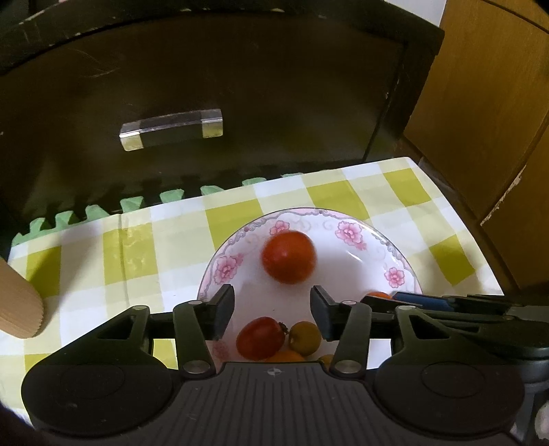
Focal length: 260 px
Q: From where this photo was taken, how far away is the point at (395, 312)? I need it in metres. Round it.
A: 0.09 metres
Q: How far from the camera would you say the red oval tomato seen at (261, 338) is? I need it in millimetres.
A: 163 millimetres
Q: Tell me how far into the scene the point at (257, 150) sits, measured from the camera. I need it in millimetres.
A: 256 millimetres
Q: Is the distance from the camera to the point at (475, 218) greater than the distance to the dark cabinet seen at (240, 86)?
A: Yep
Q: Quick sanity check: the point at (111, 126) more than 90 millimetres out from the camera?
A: Yep
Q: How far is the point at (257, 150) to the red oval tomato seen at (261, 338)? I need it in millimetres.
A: 182 millimetres
